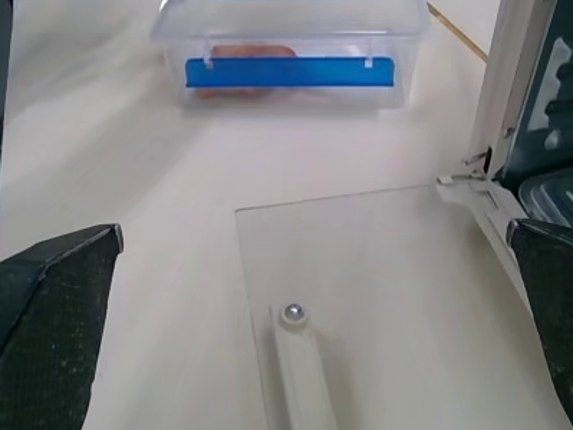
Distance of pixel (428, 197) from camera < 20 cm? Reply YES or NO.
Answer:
NO
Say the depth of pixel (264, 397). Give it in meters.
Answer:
I'd say 0.264 m.
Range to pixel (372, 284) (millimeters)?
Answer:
304 mm from the camera.
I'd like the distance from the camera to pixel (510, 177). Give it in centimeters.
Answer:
30.1 cm from the camera.
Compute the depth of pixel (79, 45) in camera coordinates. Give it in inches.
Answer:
Roughly 19.4 in from the viewpoint.
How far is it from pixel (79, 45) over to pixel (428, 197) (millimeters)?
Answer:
roughly 336 mm
